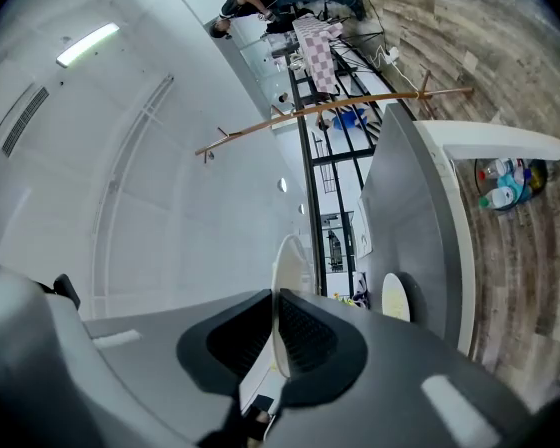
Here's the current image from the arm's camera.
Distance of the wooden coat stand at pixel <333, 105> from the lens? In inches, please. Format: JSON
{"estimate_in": 25.4}
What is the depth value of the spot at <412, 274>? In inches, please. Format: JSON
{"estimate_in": 7.1}
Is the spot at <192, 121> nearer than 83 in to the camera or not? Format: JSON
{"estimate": false}
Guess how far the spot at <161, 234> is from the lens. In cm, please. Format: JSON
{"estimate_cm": 228.2}
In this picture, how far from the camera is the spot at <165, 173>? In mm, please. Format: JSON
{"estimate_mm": 2397}
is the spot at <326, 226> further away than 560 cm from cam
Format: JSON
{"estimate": true}
